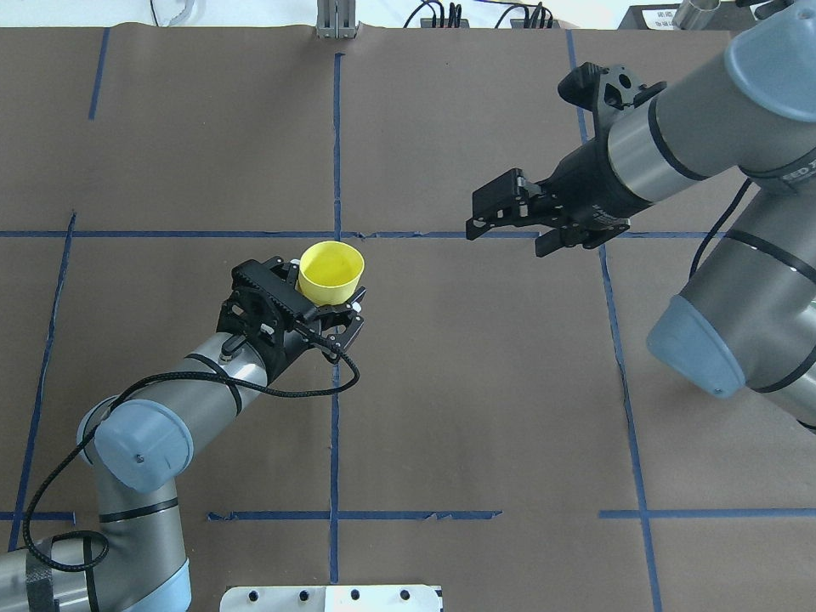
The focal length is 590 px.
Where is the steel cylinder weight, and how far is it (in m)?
(690, 14), 1.077 m
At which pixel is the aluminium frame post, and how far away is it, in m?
(336, 19), 0.992 m
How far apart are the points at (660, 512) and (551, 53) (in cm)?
74.7
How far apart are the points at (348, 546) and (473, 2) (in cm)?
105.3
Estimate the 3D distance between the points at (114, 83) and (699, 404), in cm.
101.6
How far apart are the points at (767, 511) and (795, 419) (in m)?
0.136
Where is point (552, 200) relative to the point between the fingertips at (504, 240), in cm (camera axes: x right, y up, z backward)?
1.6, 2.4, 10.5
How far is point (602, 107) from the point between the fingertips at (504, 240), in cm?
17.7
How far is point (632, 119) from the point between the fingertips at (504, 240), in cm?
20.3
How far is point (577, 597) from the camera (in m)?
0.726
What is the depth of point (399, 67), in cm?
101.3
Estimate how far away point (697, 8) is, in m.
1.069
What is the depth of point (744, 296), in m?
0.426
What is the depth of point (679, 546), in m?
0.746
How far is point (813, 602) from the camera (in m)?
0.729
